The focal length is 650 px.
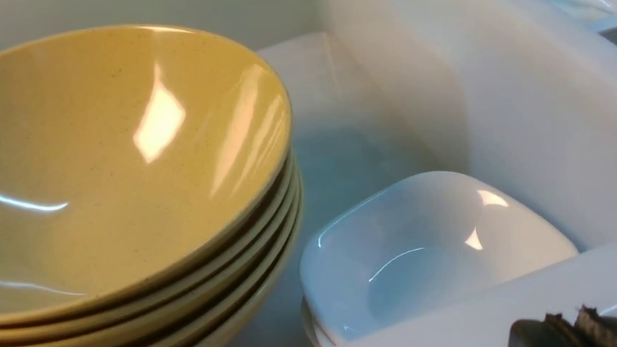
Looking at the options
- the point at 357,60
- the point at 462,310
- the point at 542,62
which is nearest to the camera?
the point at 462,310

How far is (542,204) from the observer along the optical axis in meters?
0.363

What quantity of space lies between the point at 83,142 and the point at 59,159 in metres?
0.017

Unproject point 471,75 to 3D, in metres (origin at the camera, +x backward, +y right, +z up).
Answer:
(-0.400, 0.099, 0.060)

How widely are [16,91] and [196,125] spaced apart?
0.109 meters

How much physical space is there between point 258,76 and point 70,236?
14.7cm

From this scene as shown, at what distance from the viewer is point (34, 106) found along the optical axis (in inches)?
15.72

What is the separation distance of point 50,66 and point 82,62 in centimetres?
1.8

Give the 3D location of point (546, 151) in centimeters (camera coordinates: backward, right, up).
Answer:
(-34.5, 12.6, 1.2)

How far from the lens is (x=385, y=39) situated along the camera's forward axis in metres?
0.517

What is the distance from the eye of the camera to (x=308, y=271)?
0.323m

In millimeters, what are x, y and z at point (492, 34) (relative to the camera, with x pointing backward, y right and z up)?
(-363, 102, 77)

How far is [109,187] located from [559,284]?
0.287m

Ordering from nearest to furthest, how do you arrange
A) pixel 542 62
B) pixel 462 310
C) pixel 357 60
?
pixel 462 310, pixel 542 62, pixel 357 60

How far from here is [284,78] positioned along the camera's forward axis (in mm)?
599

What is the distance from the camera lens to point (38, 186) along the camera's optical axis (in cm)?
39.5

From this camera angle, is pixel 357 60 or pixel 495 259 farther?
pixel 357 60

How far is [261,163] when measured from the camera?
0.334 meters

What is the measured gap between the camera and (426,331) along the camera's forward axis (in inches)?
7.49

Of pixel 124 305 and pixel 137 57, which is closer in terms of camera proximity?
pixel 124 305

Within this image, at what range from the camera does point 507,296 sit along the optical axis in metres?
0.197

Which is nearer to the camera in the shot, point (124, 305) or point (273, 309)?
point (124, 305)

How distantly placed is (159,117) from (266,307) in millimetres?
136
